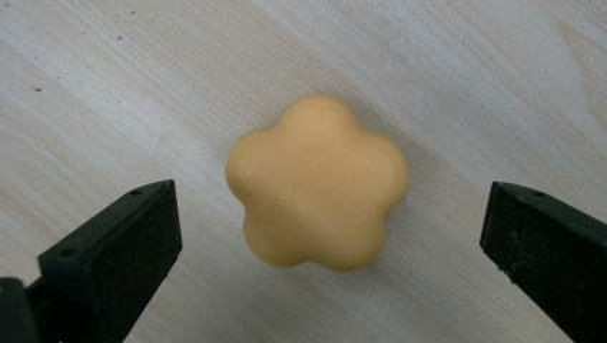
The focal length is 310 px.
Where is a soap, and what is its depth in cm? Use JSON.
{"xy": [318, 185], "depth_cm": 10.6}
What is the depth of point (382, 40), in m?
0.128
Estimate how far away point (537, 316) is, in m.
0.139
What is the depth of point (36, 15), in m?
0.136
